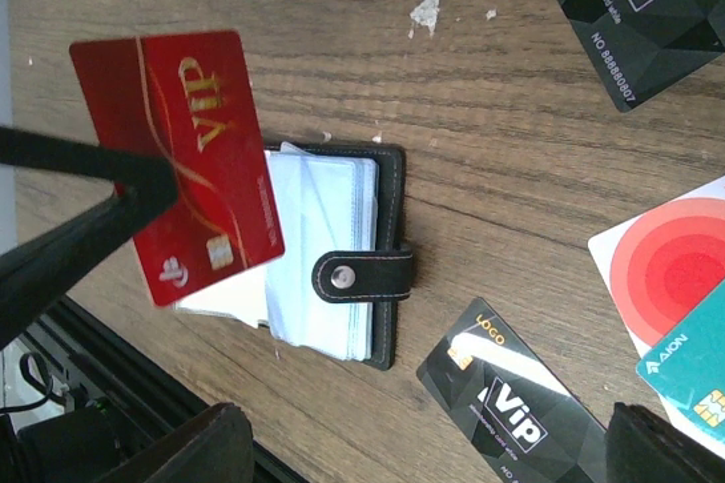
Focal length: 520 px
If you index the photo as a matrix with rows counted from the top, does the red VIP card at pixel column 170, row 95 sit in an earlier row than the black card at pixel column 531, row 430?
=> yes
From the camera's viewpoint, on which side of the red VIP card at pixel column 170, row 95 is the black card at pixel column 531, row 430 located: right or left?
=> right
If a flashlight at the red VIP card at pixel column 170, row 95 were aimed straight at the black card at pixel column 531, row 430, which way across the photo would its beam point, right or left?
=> right
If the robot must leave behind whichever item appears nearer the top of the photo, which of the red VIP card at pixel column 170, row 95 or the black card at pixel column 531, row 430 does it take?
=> the black card
